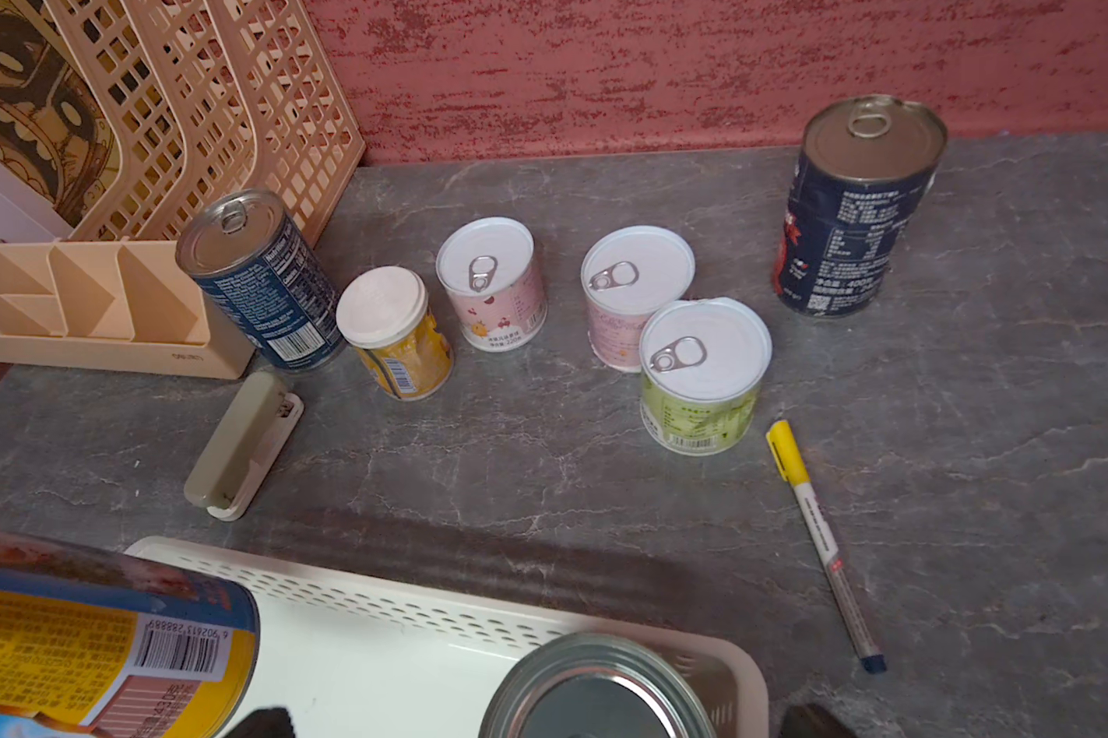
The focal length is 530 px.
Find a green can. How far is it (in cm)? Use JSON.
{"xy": [702, 370], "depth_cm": 30.9}
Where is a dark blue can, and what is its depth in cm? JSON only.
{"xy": [258, 281], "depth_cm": 37.8}
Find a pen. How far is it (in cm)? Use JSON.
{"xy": [825, 540], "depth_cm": 29.7}
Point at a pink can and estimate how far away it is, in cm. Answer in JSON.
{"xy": [634, 299], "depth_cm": 34.6}
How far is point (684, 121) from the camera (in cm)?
50.9
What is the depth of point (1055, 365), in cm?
32.9
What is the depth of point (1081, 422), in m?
0.309
